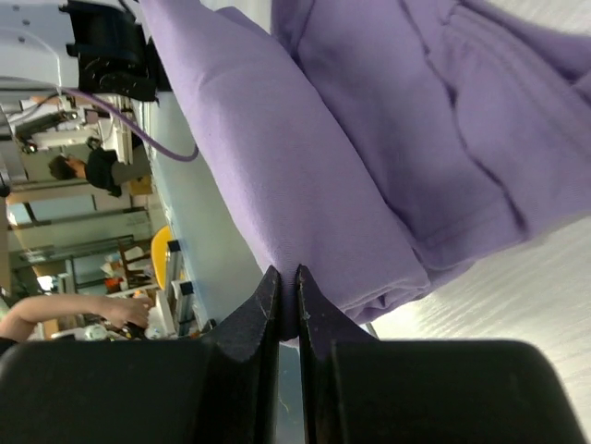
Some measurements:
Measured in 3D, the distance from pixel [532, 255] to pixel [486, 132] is 5.7cm.
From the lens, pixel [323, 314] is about 9.4cm away.
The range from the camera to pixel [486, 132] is 15.9cm.
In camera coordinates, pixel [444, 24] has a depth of 16.8cm.
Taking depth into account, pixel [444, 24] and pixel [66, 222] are 511.4cm apart.
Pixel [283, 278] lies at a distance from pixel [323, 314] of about 4.4cm.
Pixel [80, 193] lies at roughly 443.0cm from the camera.
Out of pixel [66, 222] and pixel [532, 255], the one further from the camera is pixel [66, 222].
